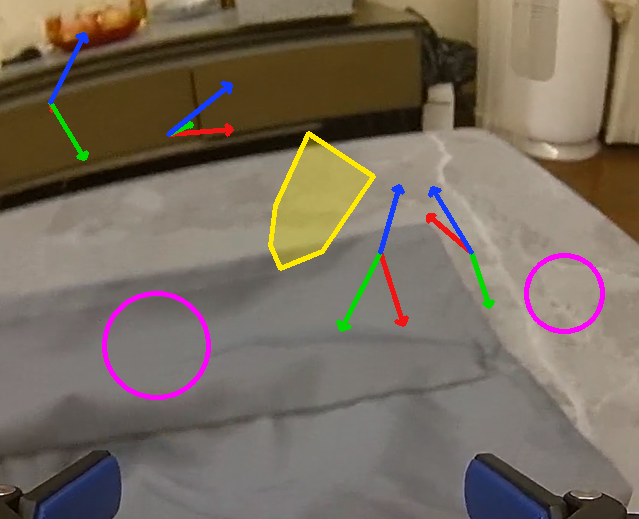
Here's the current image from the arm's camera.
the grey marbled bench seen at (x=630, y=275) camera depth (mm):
360
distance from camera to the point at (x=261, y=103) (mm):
1414
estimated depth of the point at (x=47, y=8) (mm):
1449
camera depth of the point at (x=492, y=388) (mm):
289
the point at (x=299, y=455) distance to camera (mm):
259
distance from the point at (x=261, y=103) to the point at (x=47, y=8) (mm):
736
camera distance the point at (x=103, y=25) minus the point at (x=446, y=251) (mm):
933
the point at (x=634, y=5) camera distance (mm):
1457
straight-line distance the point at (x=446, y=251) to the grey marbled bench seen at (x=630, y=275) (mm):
133
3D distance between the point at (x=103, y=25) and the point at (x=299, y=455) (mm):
1397
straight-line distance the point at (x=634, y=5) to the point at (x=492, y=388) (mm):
1696
